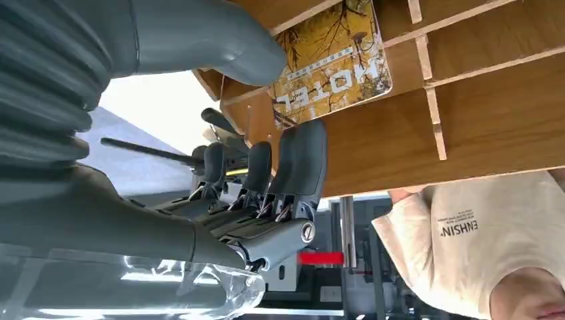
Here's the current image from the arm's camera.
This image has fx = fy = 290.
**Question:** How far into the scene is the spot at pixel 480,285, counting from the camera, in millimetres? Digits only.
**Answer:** 622

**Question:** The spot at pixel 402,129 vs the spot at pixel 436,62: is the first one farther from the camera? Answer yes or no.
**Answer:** Yes

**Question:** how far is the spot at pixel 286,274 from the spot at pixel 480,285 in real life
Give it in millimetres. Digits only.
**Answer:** 579

